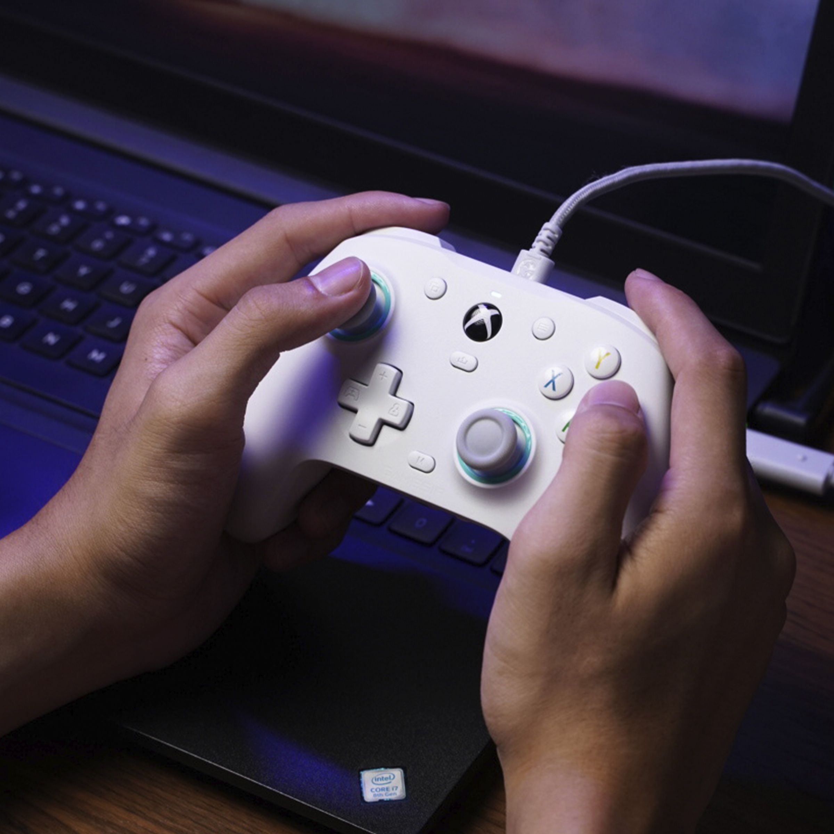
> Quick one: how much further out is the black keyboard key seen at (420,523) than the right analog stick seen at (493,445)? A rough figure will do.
Around 4 inches.
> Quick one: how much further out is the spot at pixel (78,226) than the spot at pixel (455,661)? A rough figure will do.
Around 7 inches.
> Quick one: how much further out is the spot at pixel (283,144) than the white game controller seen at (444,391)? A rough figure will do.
Around 9 inches.
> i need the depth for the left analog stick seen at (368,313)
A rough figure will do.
Around 22 inches.
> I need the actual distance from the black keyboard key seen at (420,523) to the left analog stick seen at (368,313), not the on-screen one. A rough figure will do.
Around 4 inches.
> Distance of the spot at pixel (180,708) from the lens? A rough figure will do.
Around 22 inches.
